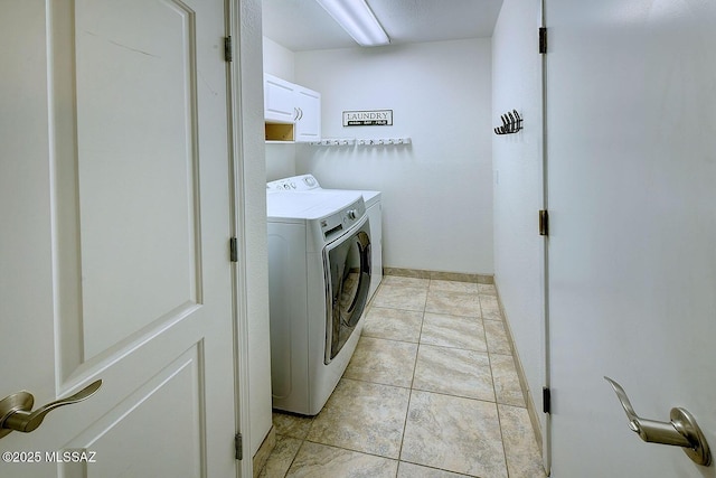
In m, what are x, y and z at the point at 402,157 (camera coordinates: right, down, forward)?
(0.47, -0.87, 4.07)

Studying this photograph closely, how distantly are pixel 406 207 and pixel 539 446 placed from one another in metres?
2.77

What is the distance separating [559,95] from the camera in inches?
49.1

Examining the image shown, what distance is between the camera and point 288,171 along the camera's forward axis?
4.18m

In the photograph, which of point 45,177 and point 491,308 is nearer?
point 45,177

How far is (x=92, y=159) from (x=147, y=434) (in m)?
0.68

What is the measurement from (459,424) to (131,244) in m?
1.68

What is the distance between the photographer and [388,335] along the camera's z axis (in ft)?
9.48

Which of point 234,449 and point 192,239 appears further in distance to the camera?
point 234,449

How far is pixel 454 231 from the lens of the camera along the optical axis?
13.3ft

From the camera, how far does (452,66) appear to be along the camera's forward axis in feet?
12.6

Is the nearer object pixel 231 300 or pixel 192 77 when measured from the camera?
pixel 192 77

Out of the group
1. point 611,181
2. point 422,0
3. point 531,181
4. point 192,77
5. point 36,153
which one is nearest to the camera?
point 36,153

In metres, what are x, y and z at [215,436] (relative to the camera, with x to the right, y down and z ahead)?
(-0.47, 0.65, 1.27)

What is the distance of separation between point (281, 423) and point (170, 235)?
50.9 inches

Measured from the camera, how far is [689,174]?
56cm

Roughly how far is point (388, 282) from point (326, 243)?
231 centimetres

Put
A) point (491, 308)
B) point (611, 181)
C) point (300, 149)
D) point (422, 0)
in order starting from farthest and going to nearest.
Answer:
1. point (300, 149)
2. point (491, 308)
3. point (422, 0)
4. point (611, 181)

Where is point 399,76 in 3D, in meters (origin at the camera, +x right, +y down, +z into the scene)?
(0.44, -1.68, 3.97)

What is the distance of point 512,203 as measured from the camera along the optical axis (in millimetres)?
2445

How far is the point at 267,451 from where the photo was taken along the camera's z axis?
169 cm

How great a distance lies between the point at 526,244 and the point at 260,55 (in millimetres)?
1542

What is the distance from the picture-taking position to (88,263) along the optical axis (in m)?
0.79
